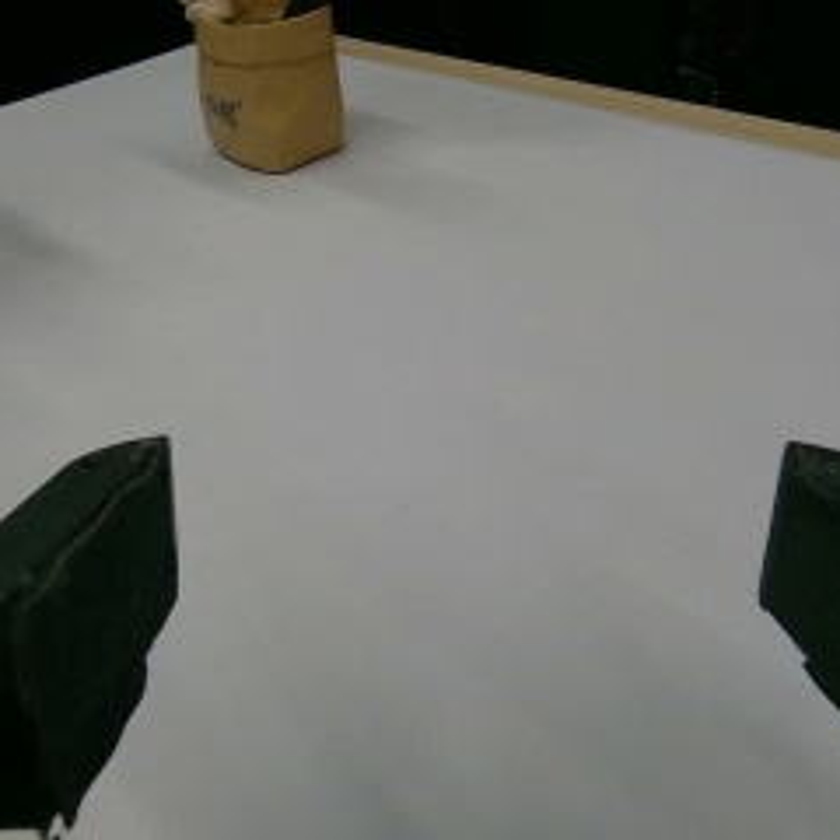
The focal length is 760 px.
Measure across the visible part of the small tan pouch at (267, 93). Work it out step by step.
Real span ≈ 7.7 cm
Edges: (201, 101), (336, 85)
Apparent span = √((336 - 201)² + (101 - 85)²) = 136 px
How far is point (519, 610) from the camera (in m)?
0.198
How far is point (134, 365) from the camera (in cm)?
29.7
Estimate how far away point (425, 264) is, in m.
0.335
